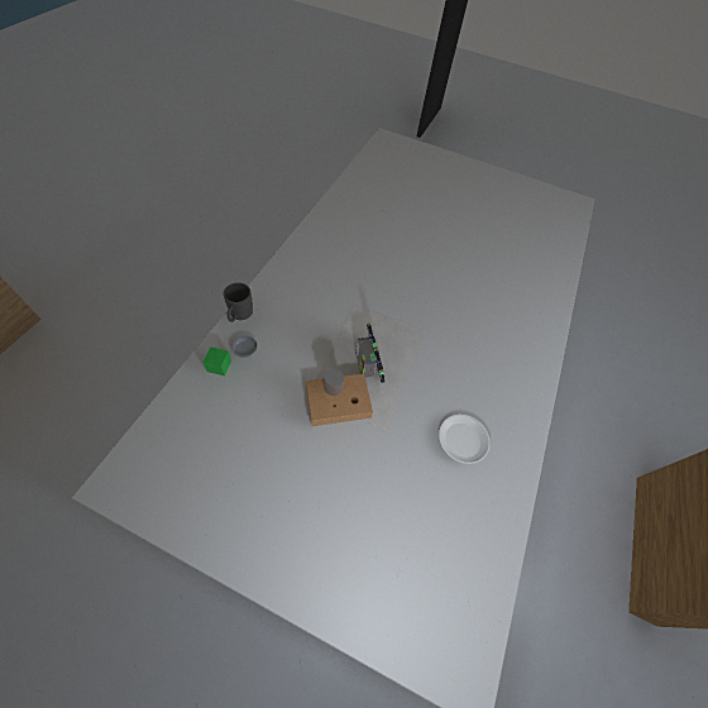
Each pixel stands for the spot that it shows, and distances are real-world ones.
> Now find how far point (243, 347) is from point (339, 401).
32.5 cm
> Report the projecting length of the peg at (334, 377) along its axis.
5.4 cm
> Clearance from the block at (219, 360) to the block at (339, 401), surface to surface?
22.0 cm
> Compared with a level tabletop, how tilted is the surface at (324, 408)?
0 deg
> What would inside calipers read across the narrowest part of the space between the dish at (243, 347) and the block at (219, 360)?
1.6 cm
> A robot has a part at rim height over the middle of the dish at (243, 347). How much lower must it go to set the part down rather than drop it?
1.3 cm
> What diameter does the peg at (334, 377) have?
4.8 cm
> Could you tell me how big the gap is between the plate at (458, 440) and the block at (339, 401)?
17.7 cm
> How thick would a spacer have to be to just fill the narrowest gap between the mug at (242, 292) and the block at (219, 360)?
10.0 cm
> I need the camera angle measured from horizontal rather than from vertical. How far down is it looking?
57 deg
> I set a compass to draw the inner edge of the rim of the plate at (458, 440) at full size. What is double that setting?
12.4 cm
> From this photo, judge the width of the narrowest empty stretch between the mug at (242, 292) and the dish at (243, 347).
5.2 cm
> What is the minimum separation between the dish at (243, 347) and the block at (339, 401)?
17.6 cm
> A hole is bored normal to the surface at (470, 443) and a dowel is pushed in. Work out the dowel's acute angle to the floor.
90 deg
